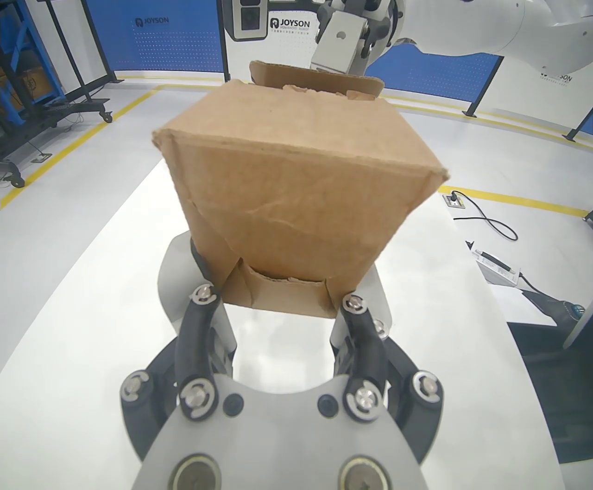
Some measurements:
Jaw opening for the brown cardboard carton located at (295, 184), in mm?
about 93 mm
What's the depth of the brown cardboard carton located at (295, 184) in this frame, in mm?
about 62 mm
